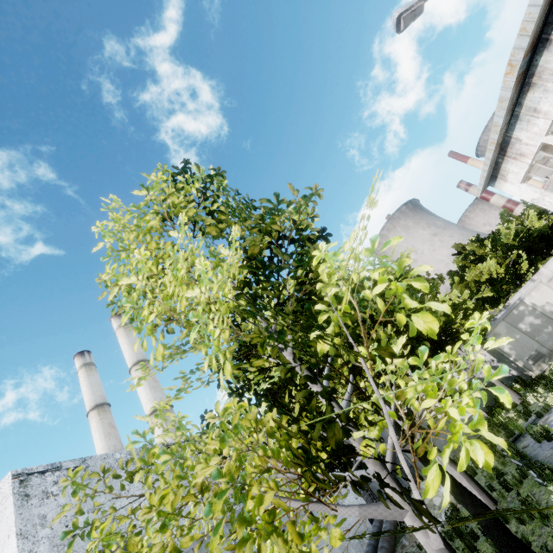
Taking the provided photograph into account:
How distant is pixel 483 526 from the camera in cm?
562

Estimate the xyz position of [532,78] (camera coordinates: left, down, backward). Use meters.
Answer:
(-12.78, -9.89, -13.79)

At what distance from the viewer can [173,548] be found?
2.49 metres

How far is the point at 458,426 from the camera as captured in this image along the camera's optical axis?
190 centimetres

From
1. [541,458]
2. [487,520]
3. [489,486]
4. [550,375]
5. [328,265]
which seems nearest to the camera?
[328,265]

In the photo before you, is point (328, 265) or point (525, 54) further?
point (525, 54)

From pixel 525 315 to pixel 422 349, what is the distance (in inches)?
815

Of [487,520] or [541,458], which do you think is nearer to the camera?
[487,520]

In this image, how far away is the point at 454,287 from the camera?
2491cm

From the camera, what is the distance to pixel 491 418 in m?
16.6

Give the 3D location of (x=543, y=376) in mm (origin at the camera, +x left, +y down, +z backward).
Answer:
(-14725, 5513, -15273)

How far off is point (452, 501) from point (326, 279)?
15.6 metres

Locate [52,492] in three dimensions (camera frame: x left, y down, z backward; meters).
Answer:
(4.83, 4.65, -5.96)

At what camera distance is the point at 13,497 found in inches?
214

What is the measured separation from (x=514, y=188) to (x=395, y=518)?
2439cm

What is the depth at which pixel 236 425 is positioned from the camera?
3.02 metres

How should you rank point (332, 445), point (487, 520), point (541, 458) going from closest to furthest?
point (332, 445), point (487, 520), point (541, 458)

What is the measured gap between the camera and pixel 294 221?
4090 millimetres

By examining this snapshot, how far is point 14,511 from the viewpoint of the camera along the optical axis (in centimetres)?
529

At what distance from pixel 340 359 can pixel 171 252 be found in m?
2.88

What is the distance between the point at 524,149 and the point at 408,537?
2220 cm

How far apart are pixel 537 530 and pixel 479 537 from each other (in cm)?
249

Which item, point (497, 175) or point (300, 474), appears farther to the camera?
point (497, 175)
